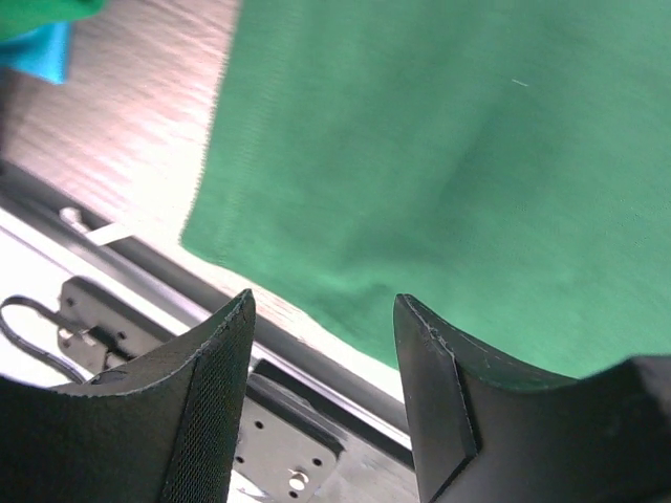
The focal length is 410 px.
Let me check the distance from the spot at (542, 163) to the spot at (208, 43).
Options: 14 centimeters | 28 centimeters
14 centimeters
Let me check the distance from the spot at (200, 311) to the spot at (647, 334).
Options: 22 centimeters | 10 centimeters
22 centimeters
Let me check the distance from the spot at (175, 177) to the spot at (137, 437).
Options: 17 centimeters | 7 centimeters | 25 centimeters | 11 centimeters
17 centimeters
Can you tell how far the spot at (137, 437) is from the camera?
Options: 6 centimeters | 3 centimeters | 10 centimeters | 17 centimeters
6 centimeters
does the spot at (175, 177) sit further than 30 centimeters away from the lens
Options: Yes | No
No
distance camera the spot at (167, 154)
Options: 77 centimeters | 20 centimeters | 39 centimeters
20 centimeters
